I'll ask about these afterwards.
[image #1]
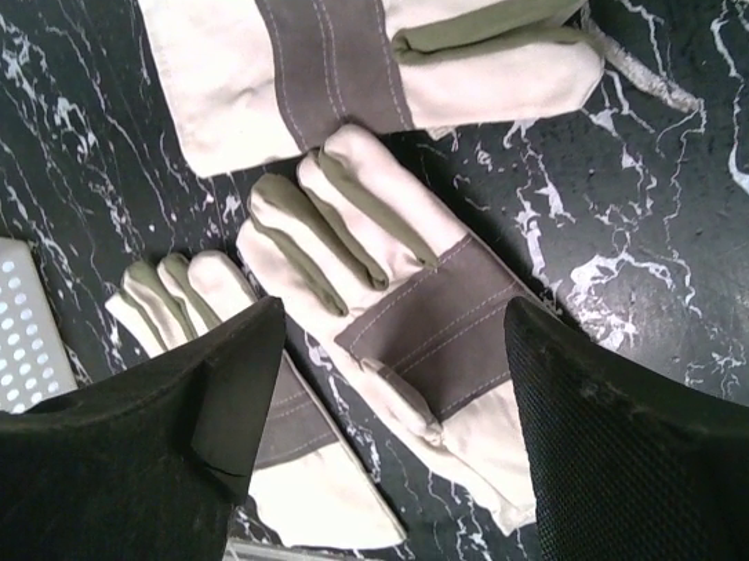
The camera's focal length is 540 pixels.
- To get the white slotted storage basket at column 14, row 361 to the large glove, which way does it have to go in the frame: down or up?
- up
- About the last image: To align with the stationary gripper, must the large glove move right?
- yes
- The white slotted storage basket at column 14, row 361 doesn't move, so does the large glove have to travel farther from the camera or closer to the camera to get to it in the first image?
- farther
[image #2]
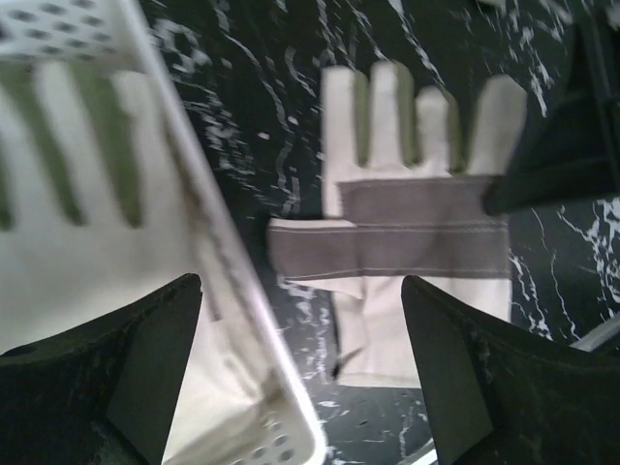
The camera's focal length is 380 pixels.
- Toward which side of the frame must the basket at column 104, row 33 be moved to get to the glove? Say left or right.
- right
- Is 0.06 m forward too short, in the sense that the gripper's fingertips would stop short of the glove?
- yes
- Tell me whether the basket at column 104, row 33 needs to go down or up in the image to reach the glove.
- down
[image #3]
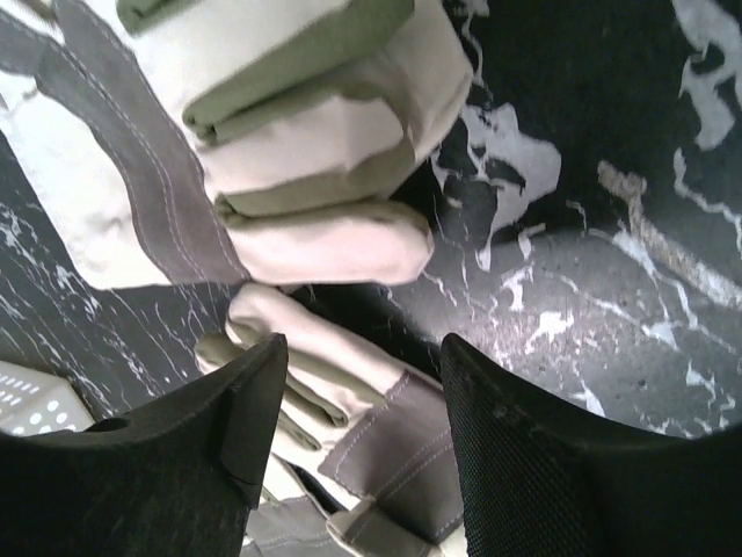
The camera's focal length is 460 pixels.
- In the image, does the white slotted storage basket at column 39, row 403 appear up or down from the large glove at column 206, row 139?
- down
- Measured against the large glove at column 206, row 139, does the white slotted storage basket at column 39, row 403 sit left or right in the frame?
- left
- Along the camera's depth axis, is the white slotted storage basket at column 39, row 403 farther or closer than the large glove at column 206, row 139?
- farther
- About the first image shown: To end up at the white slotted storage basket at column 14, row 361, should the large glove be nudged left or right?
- left
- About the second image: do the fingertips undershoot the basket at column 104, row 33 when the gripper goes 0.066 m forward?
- yes
